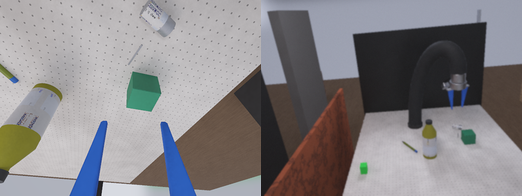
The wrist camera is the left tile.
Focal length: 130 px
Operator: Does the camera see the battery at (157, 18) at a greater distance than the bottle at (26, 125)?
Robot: no
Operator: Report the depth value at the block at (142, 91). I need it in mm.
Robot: Roughly 242 millimeters from the viewpoint.
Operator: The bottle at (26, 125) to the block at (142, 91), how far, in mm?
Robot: It's about 211 millimeters.
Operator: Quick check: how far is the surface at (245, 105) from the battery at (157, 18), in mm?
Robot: ~1563 millimeters
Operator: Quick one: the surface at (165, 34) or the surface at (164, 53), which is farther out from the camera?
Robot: The surface at (164, 53) lies farther out.
